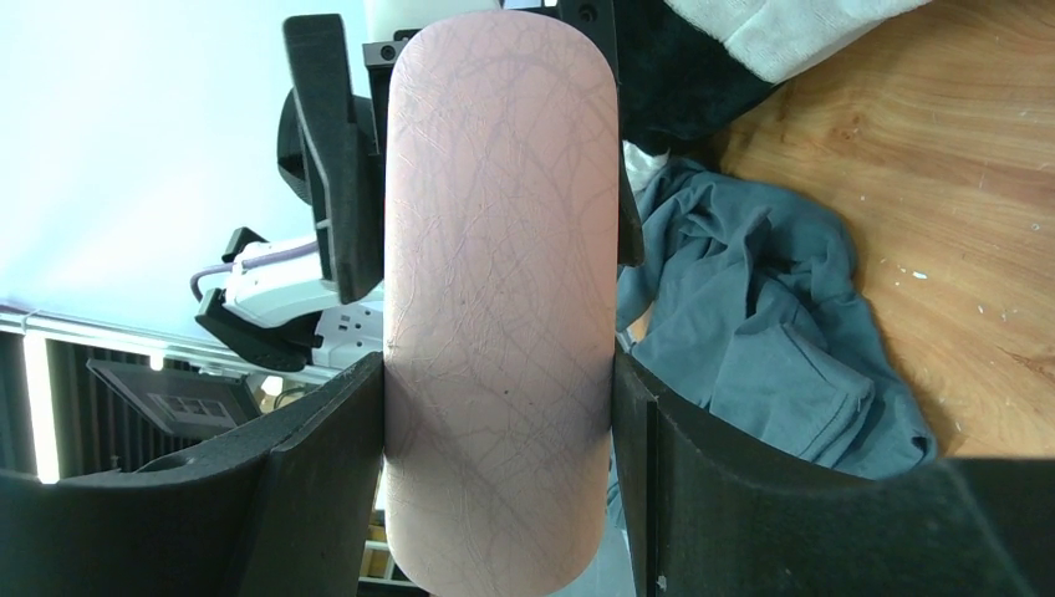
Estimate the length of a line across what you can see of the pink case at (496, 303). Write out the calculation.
Actual span ≈ 5.8 cm
Edges: (386, 301), (613, 307)
Apparent span = √((613 - 386)² + (307 - 301)²) = 227 px
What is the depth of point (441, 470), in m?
0.128
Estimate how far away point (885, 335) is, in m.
0.289
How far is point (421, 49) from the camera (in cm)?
12.4
